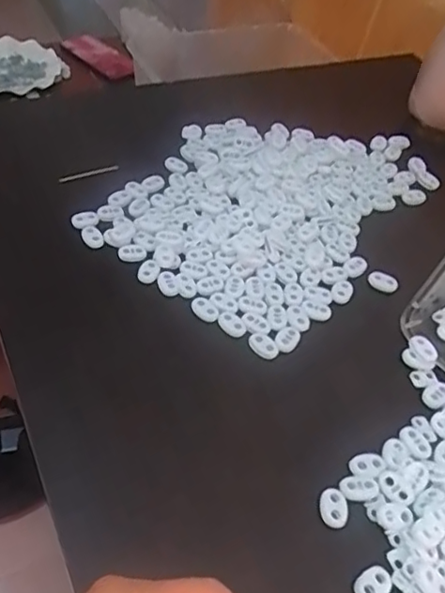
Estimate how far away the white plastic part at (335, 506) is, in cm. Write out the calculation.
Edges: (334, 488), (334, 529)
Real span: about 2.4 cm
Span in pixels = 529 - 488 = 41 px
Focal length: about 570 px
Distance from the camera = focal length * real span / span in pixels = 570 * 2.4 / 41 = 33.4 cm
